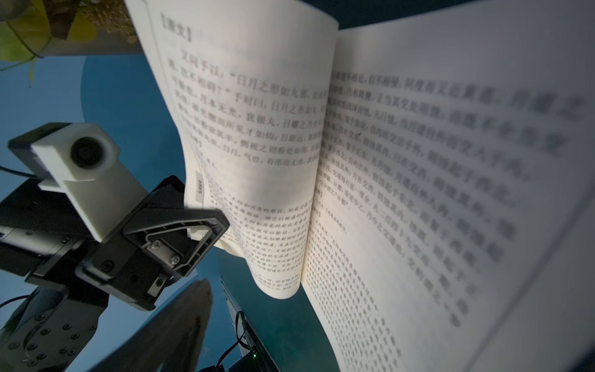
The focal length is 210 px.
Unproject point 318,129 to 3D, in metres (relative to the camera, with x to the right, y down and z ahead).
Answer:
(0.011, -0.024, 0.105)

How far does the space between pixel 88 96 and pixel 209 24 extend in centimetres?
68.1

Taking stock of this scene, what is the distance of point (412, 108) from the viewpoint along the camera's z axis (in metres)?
0.08

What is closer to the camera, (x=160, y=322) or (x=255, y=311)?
(x=160, y=322)

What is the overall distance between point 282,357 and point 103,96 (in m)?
0.68

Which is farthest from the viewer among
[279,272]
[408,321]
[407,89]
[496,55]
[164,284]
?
[164,284]

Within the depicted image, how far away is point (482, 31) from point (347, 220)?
9.5cm

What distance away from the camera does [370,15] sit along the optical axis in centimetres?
9.0

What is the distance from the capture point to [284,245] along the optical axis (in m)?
0.14

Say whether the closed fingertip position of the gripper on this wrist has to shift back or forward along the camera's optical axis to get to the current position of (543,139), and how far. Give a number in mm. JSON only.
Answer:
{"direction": "back", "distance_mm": 36}

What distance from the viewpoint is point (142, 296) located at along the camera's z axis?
0.17 m

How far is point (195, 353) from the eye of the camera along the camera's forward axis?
8.7 centimetres

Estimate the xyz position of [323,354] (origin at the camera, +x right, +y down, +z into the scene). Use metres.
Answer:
(0.026, 0.160, 0.203)

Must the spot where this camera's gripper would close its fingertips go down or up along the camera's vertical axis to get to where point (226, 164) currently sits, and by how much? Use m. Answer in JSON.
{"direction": "up", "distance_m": 0.058}

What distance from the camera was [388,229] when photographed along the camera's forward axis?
0.10 meters

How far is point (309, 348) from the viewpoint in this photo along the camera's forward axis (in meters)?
0.23

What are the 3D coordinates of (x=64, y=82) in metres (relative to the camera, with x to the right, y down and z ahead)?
(-0.553, -0.215, 0.495)

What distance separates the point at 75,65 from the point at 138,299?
2.039 ft

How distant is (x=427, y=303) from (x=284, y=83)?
9.6cm

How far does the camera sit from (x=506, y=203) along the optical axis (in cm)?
6.8

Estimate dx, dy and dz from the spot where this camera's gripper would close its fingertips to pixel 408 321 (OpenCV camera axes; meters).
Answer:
(0.051, 0.016, 0.010)

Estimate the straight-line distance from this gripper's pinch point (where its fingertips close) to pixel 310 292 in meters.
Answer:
0.10

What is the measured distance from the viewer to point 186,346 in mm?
80

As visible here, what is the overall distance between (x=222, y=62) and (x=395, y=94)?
0.227ft

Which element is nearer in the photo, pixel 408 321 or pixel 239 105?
pixel 239 105

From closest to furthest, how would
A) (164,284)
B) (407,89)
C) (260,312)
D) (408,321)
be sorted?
(407,89)
(408,321)
(164,284)
(260,312)
